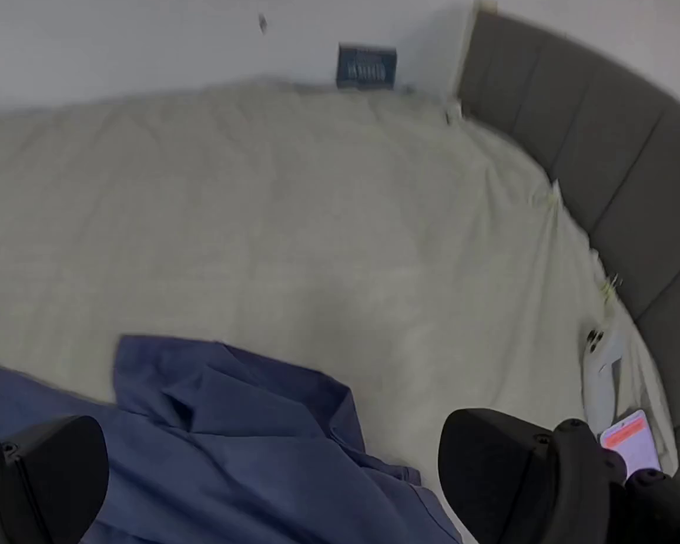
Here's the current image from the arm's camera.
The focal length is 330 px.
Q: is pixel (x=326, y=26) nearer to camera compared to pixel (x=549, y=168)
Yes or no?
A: no
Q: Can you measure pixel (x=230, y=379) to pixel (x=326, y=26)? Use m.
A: ~0.927 m
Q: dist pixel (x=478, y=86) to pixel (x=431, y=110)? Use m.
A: ~0.182 m
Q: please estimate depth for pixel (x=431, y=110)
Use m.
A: ~0.752 m
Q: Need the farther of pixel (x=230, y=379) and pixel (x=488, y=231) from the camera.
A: pixel (x=488, y=231)
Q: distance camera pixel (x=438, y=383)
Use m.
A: ~0.311 m
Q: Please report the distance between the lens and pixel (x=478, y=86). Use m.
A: ~0.770 m
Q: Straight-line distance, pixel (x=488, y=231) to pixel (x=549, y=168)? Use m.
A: ~0.259 m
